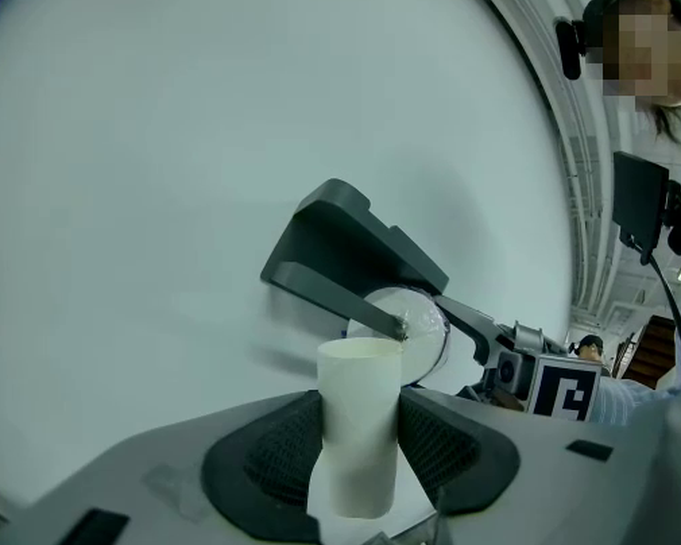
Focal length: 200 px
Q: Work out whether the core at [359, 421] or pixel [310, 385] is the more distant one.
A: pixel [310, 385]
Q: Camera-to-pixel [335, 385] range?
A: 3.1 in
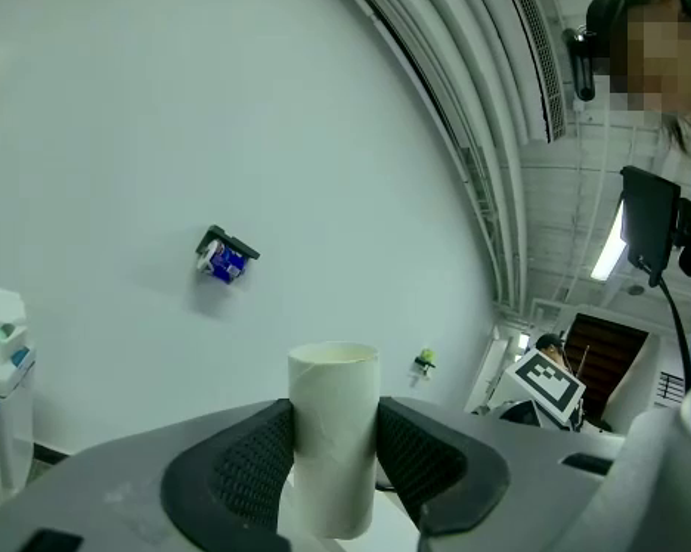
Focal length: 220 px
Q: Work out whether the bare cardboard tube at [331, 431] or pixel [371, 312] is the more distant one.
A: pixel [371, 312]
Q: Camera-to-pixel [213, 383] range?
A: 27.7 in
